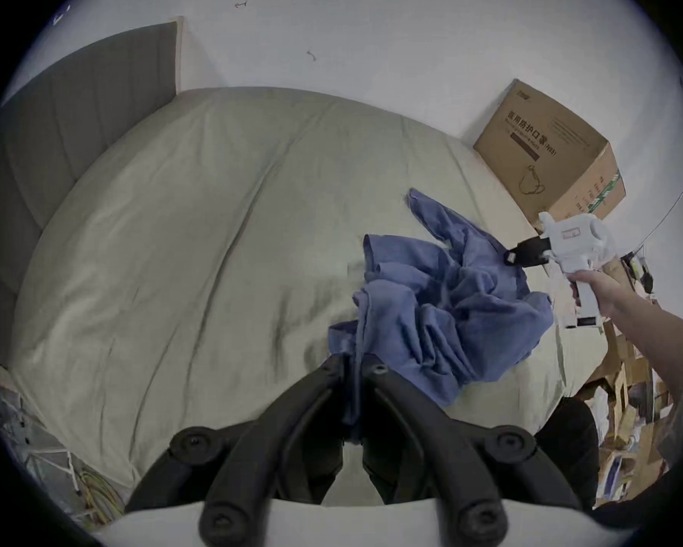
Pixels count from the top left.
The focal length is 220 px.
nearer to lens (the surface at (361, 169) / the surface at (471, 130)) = the surface at (361, 169)
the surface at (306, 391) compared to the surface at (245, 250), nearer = the surface at (306, 391)
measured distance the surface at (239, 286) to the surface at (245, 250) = 5.1 cm
